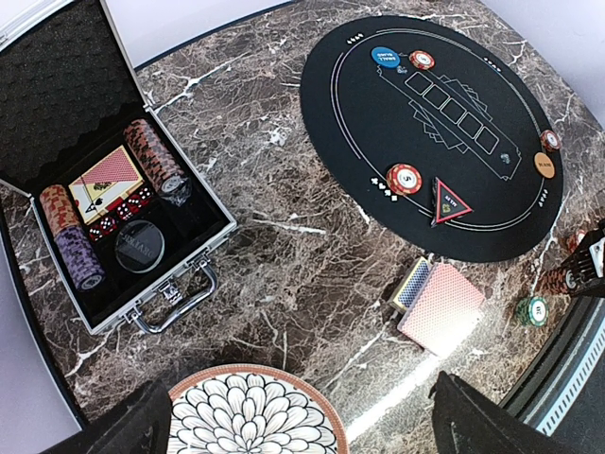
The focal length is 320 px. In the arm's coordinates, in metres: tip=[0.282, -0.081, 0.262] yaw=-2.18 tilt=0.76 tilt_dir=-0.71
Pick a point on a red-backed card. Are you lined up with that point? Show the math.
Red-backed card: pixel (109, 175)
Spot straight below the gripper: (279, 356)
Offset right in the image ≈ -0.210 m
Offset up in the image ≈ 0.201 m
Image right, in the arm's axes = (cos(yaw), sin(yaw)) = (cos(-2.18), sin(-2.18)) = (-0.572, -0.820)
Image up, in the arm's axes = (-sin(yaw), cos(yaw)) = (0.820, -0.572)
Move = offset right · image right + offset up · image up = -0.210 · (-0.572, -0.820) + 0.201 · (0.820, -0.572) = (0.285, 0.057) m
Target = tip + move = (0.282, -0.081) + (0.285, 0.057) = (0.567, -0.024) m
Distance to move = √(0.285² + 0.057²) = 0.291 m
Lined up (within 0.02 m)? 0.291 ≥ 0.02, so no
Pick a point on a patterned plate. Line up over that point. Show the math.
Patterned plate: pixel (246, 411)
Spot straight below the gripper: (279, 356)
Offset right in the image ≈ -0.036 m
Offset up in the image ≈ -0.060 m
Image right, in the arm's axes = (cos(yaw), sin(yaw)) = (cos(-2.18), sin(-2.18)) = (-0.572, -0.820)
Image up, in the arm's axes = (-sin(yaw), cos(yaw)) = (0.820, -0.572)
Move = offset right · image right + offset up · image up = -0.036 · (-0.572, -0.820) + (-0.060) · (0.820, -0.572) = (-0.029, 0.064) m
Target = tip + move = (0.282, -0.081) + (-0.029, 0.064) = (0.253, -0.017) m
Distance to move = √((-0.029)² + 0.064²) = 0.070 m
Already lined up (within 0.02 m)? 0.070 ≥ 0.02, so no
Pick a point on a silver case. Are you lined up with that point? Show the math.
Silver case: pixel (113, 317)
Spot straight below the gripper: (279, 356)
Offset right in the image ≈ -0.176 m
Offset up in the image ≈ 0.033 m
Image right, in the arm's axes = (cos(yaw), sin(yaw)) = (cos(-2.18), sin(-2.18)) = (-0.572, -0.820)
Image up, in the arm's axes = (-sin(yaw), cos(yaw)) = (0.820, -0.572)
Move = offset right · image right + offset up · image up = -0.176 · (-0.572, -0.820) + 0.033 · (0.820, -0.572) = (0.128, 0.125) m
Target = tip + move = (0.282, -0.081) + (0.128, 0.125) = (0.410, 0.044) m
Distance to move = √(0.128² + 0.125²) = 0.179 m
Lined up (within 0.02 m)? 0.179 ≥ 0.02, so no
